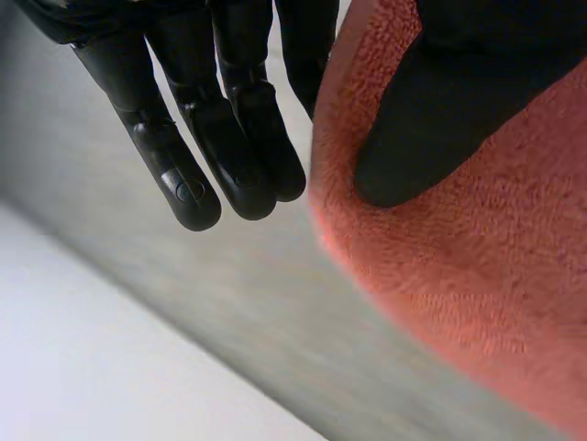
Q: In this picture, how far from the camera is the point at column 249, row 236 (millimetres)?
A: Roughly 650 millimetres from the viewpoint.
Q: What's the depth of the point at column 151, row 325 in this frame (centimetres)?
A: Approximately 74 centimetres.
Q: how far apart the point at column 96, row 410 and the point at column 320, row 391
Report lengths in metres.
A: ~0.35 metres
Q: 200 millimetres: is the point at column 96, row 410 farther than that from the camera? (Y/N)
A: Y.
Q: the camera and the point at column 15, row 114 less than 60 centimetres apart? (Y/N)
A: N.
